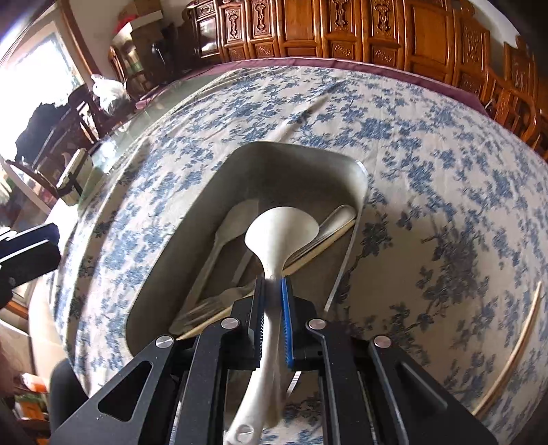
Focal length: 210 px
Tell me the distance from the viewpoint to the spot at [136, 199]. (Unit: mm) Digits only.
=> 272
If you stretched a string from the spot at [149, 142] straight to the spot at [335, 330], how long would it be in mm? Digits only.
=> 458
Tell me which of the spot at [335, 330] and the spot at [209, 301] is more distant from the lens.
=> spot at [209, 301]
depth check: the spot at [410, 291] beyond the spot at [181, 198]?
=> No
